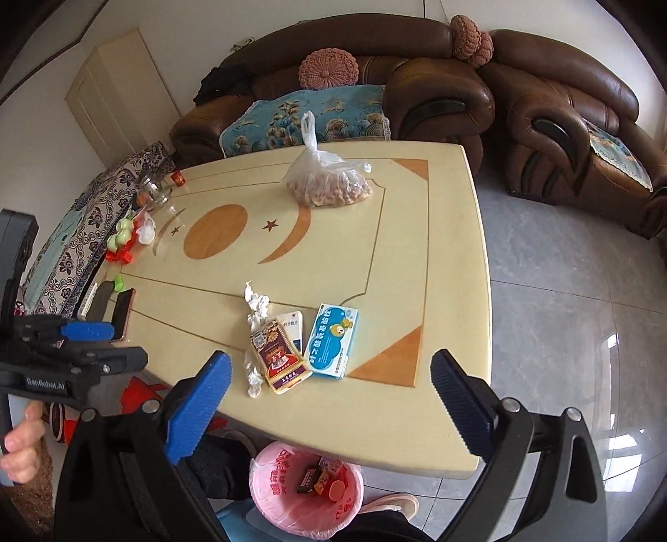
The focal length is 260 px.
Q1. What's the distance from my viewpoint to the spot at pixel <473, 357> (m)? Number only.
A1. 0.322

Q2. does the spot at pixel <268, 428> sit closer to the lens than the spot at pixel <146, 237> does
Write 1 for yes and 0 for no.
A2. 1

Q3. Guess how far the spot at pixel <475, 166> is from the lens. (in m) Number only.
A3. 1.006

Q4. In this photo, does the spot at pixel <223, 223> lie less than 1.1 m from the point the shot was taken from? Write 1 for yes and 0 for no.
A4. 1

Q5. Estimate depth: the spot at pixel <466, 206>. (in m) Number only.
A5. 0.477

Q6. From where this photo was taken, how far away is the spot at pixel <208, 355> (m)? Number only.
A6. 0.420

